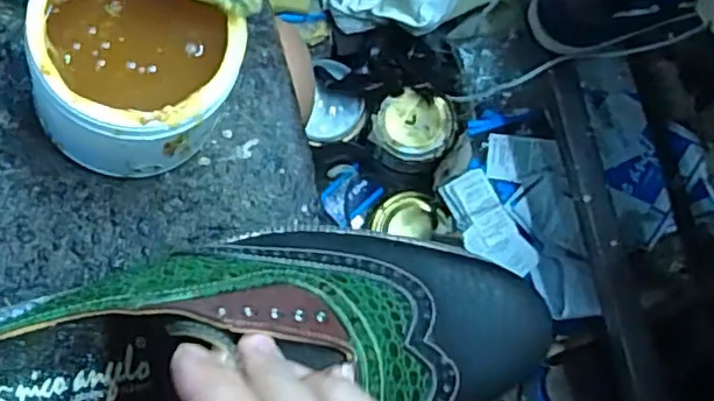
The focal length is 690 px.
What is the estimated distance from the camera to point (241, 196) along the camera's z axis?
400 millimetres

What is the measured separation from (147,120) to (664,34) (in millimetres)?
542

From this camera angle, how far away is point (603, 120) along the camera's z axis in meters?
0.801

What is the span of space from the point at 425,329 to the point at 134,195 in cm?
18.2

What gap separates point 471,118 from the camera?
82.8 cm

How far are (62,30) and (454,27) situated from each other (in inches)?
22.16

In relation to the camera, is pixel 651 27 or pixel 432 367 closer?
pixel 432 367

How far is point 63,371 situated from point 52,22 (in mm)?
180

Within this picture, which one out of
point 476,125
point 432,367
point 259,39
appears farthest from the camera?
point 476,125

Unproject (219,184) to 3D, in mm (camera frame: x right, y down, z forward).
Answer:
(-81, -9, 396)

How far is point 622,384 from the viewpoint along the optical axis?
0.742 metres

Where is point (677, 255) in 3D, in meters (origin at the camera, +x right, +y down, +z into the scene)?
(0.323, 0.058, 0.796)

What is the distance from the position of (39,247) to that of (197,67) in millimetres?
130

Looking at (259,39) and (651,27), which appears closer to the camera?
(259,39)

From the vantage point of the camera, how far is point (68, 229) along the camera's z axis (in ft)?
1.176

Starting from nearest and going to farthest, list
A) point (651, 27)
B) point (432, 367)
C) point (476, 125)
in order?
point (432, 367) < point (651, 27) < point (476, 125)

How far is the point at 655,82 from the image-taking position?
0.805 meters

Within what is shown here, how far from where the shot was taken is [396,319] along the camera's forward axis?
11.49 inches

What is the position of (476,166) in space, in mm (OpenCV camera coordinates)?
(126, -38, 804)

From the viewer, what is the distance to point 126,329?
28.6 centimetres

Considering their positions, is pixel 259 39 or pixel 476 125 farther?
pixel 476 125

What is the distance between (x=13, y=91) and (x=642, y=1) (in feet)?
1.675

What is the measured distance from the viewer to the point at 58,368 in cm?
27.2
